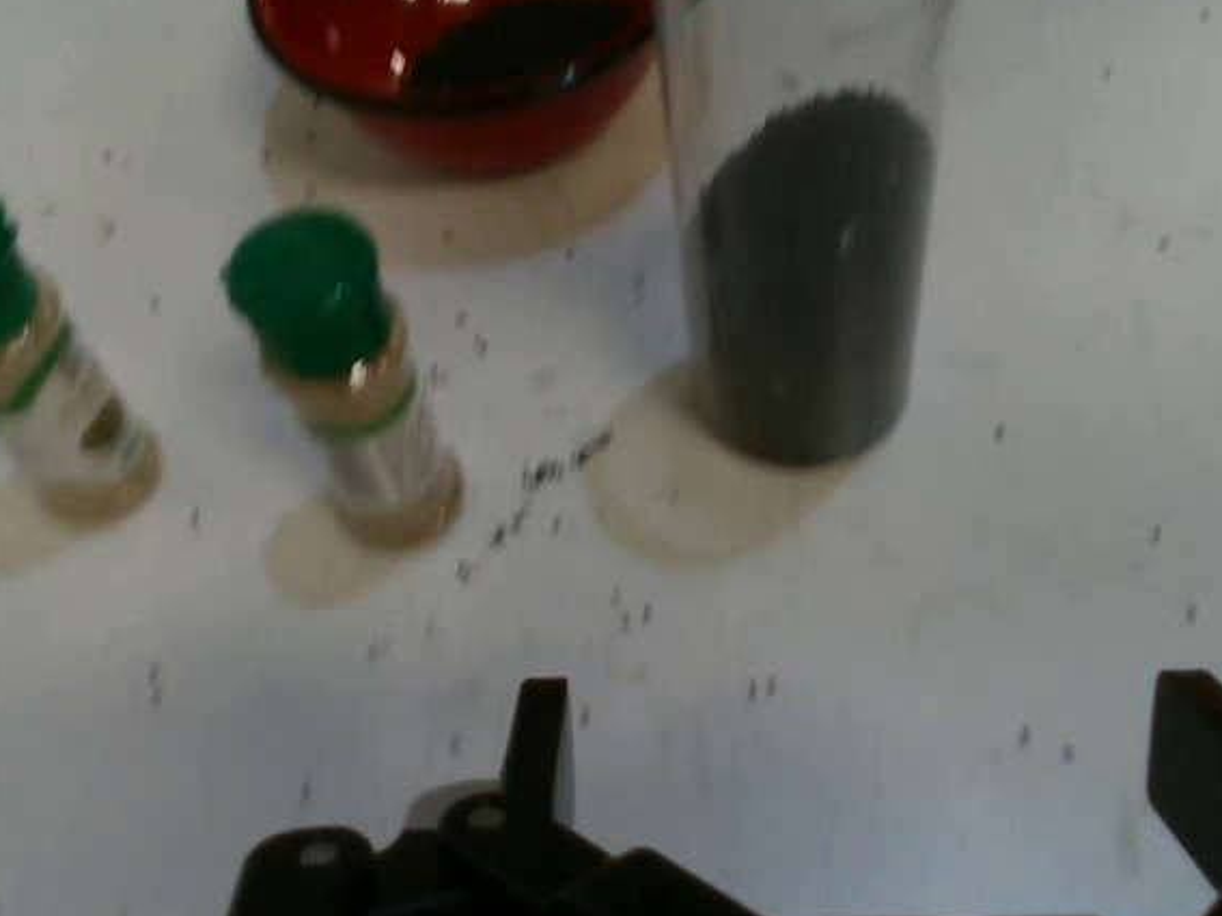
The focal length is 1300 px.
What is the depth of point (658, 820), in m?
0.322
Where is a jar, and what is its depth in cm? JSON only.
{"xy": [798, 74], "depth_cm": 26.4}
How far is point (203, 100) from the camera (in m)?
0.500
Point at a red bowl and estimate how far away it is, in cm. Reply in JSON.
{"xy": [348, 35], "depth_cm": 47.2}
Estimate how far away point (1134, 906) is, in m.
0.298
